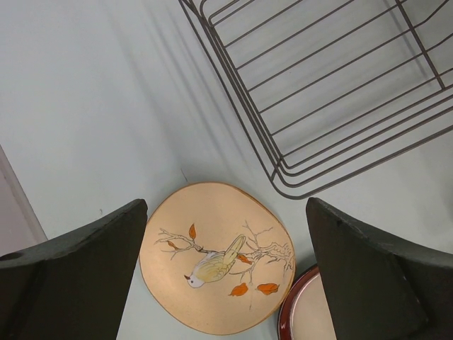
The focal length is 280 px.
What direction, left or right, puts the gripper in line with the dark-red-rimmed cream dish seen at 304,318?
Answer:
right
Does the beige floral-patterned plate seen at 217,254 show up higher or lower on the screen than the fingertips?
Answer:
lower
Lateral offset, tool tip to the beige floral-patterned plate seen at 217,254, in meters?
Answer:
0.013 to the left
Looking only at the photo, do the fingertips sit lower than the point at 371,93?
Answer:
yes
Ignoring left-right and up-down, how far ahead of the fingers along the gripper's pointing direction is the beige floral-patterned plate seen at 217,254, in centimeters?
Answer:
7.0
